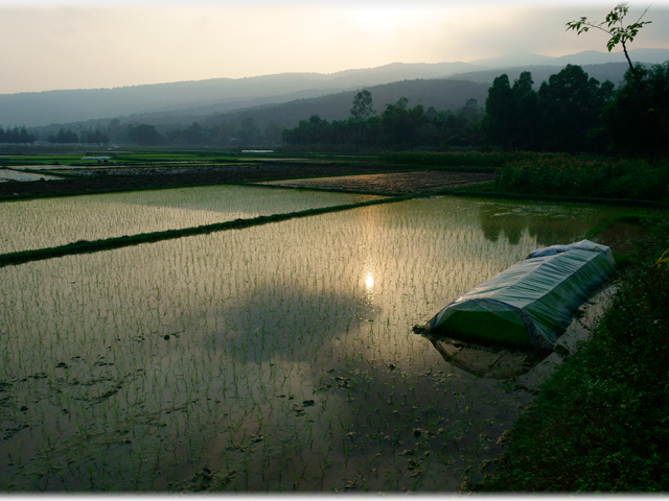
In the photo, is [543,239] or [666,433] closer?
[666,433]

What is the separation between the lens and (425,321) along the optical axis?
22.1 ft

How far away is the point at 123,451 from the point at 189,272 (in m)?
5.51

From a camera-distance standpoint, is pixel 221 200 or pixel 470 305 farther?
pixel 221 200

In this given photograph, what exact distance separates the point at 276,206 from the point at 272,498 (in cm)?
1461

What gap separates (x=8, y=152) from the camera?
59.3m

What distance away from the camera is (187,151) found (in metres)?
70.5

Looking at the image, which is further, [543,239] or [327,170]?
[327,170]

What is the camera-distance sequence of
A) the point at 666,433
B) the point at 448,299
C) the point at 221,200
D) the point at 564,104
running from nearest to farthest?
the point at 666,433
the point at 448,299
the point at 221,200
the point at 564,104

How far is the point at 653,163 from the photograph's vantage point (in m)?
25.8

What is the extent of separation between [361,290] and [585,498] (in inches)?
224

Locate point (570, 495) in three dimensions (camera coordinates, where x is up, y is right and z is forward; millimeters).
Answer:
(-1598, 1537, 2902)

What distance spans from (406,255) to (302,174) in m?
21.0

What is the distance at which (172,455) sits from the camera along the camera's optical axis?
393 centimetres

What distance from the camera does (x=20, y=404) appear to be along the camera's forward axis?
4.73 meters

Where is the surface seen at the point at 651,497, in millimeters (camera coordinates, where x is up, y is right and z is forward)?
(-1410, 1809, 2529)

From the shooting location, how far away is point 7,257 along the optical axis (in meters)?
10.0

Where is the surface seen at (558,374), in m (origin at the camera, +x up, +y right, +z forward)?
(-1.39, 2.51, 4.98)

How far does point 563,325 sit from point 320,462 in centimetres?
433

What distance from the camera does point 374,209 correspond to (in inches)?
677

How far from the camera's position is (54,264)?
9841mm

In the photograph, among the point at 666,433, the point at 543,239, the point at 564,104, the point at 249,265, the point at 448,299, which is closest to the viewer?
the point at 666,433

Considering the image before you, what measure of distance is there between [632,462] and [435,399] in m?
1.96
